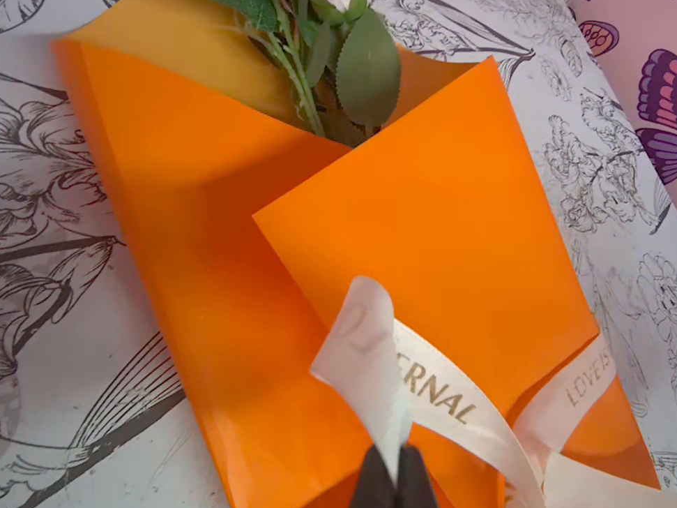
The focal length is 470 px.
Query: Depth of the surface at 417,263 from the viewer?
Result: 21.6 centimeters
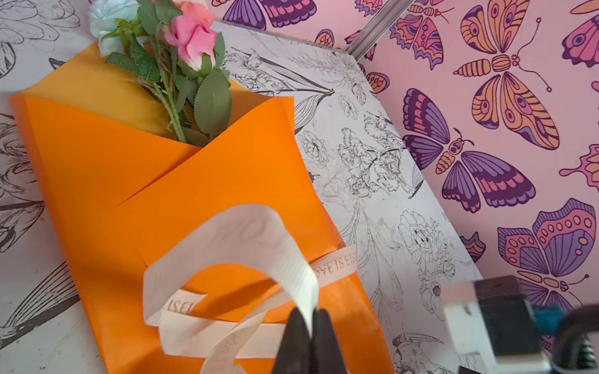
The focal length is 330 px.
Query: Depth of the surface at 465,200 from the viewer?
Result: 72.3 centimeters
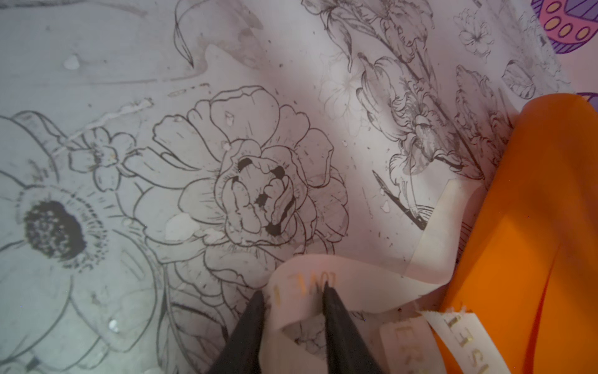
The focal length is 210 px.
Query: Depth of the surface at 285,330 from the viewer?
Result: 10.1 centimeters
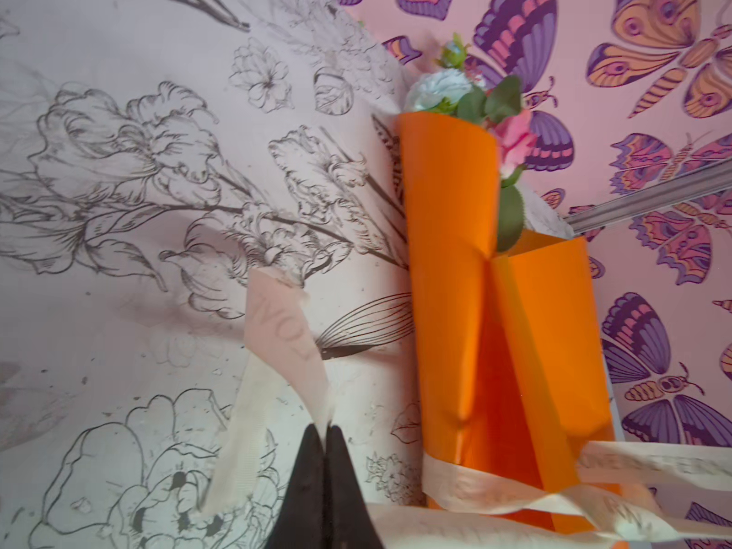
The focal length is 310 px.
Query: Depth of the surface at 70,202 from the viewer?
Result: 13.1 centimeters
